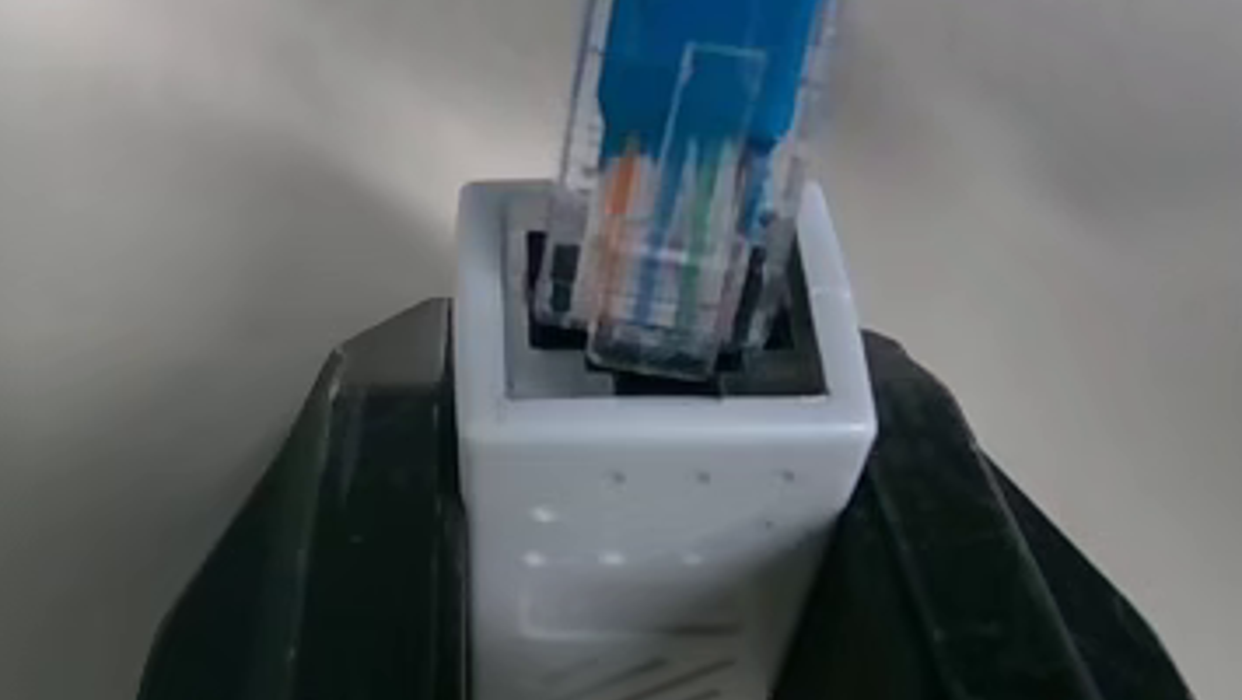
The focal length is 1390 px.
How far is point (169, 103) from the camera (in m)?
0.110
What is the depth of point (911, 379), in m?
0.080
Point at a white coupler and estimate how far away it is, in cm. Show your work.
Position in the image: (652, 477)
Edge pixels: (460, 456), (865, 456)
Apparent size = 865 − 460 = 405 px
Physical size ≈ 2.1 cm
Depth = focal length × physical size / apparent size = 1390 × 2.1 / 405 = 7.2 cm
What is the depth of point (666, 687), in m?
0.083
